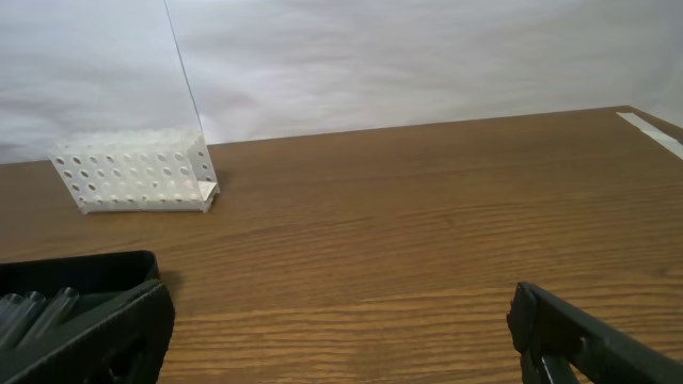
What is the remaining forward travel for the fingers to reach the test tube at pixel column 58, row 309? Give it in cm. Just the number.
15
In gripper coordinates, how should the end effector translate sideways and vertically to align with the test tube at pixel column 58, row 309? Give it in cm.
left: 26; down: 17
